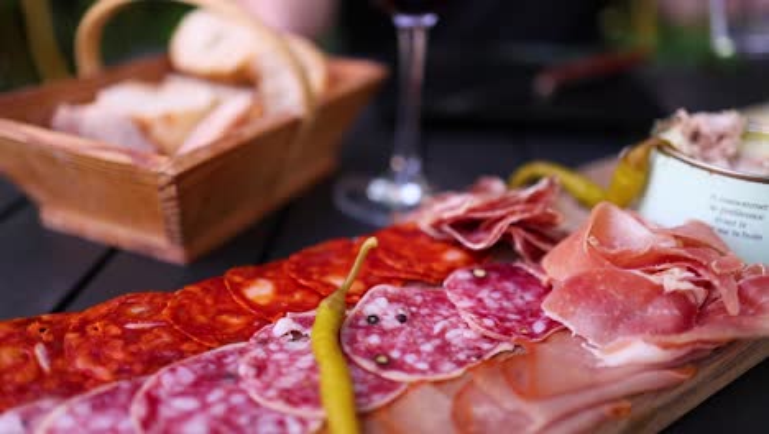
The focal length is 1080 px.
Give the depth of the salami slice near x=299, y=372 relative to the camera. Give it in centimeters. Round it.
approximately 46 cm
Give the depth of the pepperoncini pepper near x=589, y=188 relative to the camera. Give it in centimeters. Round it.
approximately 63 cm
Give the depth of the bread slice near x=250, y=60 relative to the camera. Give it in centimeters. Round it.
approximately 69 cm
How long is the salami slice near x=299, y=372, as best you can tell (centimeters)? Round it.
approximately 7 cm
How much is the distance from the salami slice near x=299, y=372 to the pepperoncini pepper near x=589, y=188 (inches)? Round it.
approximately 9 in
